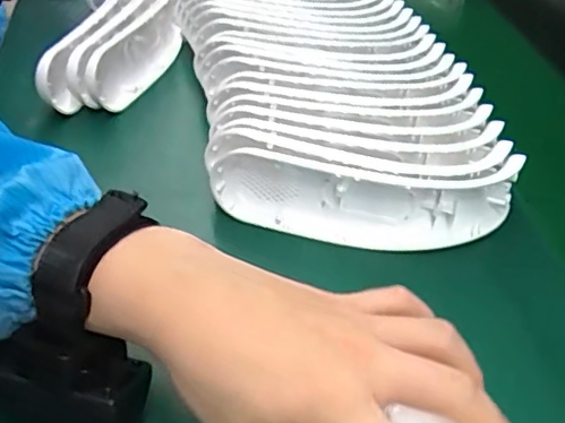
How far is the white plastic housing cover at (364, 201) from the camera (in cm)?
40.4
